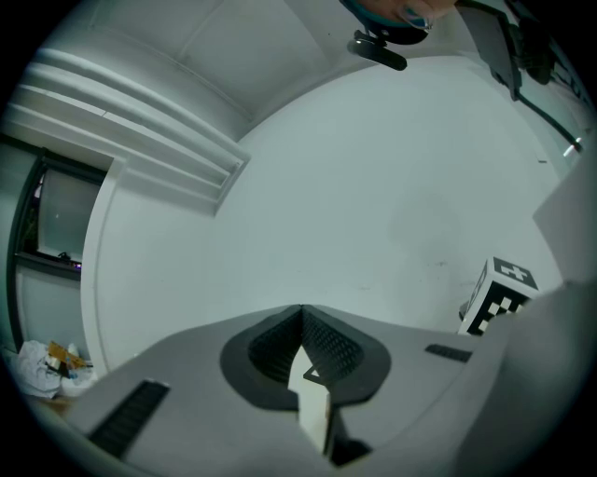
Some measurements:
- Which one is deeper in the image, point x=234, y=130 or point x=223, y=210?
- Point x=234, y=130
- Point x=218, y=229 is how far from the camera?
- 1.114 m
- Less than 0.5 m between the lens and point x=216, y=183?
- No
